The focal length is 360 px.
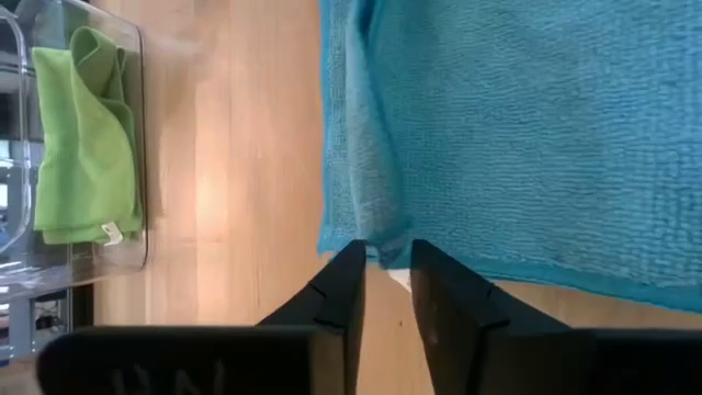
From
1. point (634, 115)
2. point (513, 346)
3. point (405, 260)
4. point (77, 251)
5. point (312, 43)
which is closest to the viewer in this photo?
point (513, 346)

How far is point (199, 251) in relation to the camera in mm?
263

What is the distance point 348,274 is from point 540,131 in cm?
8.1

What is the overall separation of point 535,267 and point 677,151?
0.161 feet

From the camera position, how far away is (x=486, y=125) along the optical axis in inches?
4.97

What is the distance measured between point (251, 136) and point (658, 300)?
20.6 cm

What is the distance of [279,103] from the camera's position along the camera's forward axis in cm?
20.6

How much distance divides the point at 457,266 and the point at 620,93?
0.237ft

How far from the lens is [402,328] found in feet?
0.514

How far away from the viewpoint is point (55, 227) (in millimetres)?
355

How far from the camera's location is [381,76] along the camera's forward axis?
0.499ft

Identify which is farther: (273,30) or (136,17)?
(136,17)

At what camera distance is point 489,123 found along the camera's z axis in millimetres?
126

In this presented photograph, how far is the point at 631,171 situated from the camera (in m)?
0.101

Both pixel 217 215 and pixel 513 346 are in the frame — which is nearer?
pixel 513 346

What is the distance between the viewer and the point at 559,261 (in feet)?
0.363

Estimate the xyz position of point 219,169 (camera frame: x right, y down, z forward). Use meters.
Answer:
(-0.093, -0.022, 0.245)

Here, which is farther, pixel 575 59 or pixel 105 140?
pixel 105 140

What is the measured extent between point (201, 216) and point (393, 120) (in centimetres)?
17.8

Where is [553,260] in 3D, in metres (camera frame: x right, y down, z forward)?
(0.063, 0.019, 0.112)

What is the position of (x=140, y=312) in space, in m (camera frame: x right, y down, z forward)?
(-0.200, 0.104, 0.330)

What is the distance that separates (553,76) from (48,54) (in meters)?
0.446

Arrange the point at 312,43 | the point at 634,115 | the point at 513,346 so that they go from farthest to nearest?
the point at 312,43, the point at 634,115, the point at 513,346
